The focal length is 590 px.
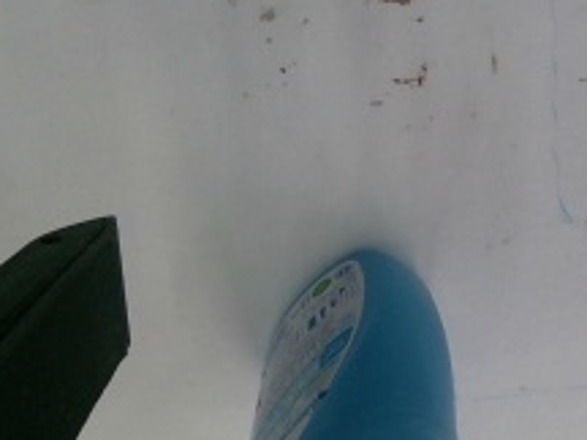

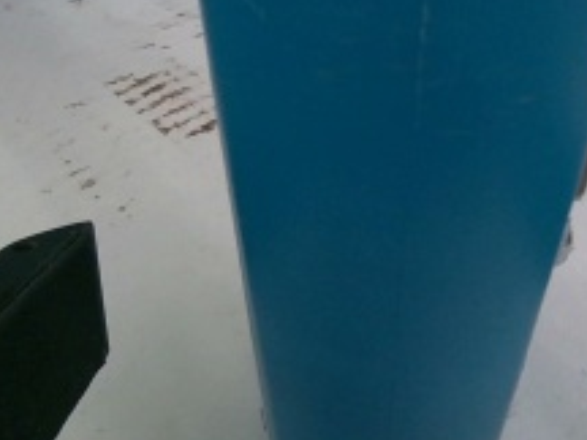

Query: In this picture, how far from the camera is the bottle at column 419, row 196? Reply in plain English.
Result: About 5.3 centimeters from the camera.
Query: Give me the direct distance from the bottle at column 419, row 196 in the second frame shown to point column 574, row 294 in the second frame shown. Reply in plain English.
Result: It's about 15.1 centimeters.
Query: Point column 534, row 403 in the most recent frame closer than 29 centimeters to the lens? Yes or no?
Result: yes
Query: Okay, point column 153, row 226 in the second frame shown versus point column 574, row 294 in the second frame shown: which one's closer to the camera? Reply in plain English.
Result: The closer one is point column 574, row 294 in the second frame shown.
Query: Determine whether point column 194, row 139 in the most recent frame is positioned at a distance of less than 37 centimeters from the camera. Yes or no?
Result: yes
